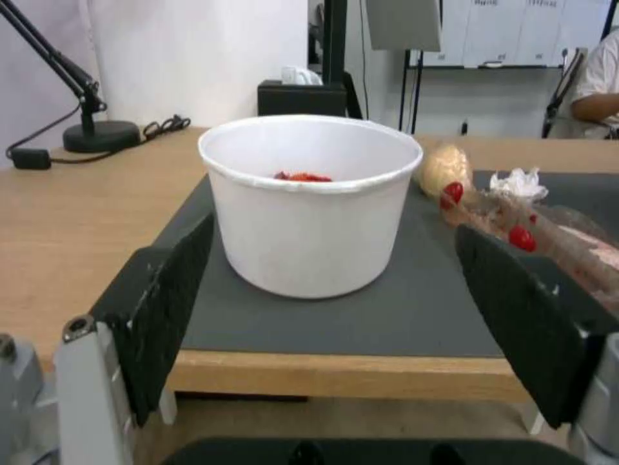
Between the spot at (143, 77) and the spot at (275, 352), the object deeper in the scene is the spot at (143, 77).
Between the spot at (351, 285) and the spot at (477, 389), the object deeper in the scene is the spot at (351, 285).
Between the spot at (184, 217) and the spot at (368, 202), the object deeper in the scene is the spot at (184, 217).
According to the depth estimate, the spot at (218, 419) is 114.5 centimeters from the camera.
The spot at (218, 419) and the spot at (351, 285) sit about 104.2 centimeters from each other.
